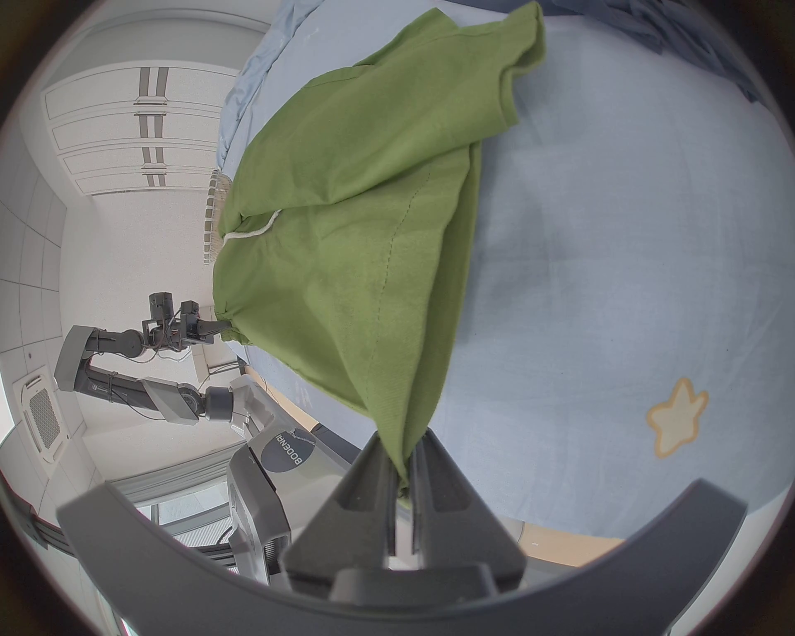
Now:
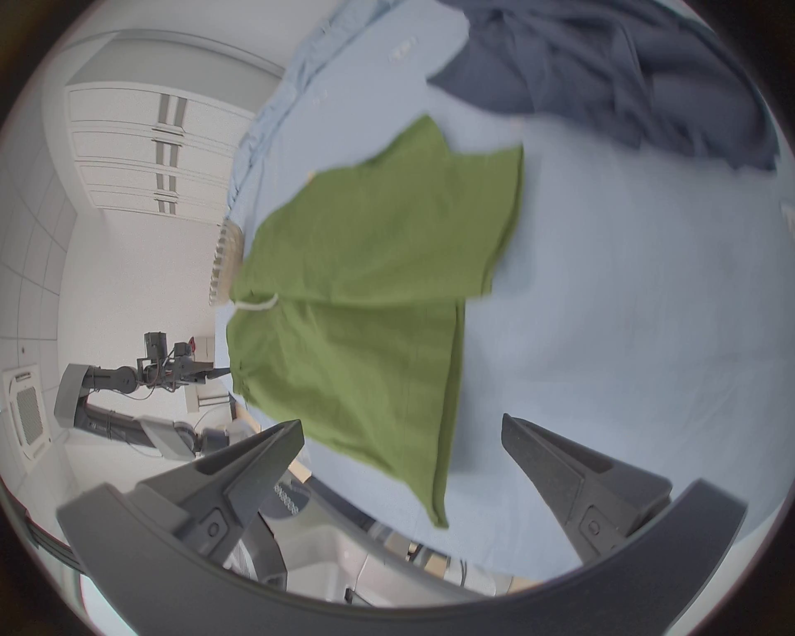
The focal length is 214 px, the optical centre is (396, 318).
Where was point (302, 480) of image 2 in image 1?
[308, 428]
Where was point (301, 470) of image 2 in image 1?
[304, 417]
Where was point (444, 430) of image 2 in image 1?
moved
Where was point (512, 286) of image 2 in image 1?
[554, 144]
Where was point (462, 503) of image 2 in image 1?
[499, 438]
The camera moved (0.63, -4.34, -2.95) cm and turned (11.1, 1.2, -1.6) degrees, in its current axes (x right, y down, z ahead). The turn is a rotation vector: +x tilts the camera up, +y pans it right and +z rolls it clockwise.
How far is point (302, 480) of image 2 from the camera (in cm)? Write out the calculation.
Match in image 1: (308, 428)
Lens distortion: too large to triangulate
Depth ≈ 26.3 cm
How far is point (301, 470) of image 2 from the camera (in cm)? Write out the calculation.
Match in image 1: (304, 417)
Lens distortion: too large to triangulate
Depth ≈ 26.9 cm
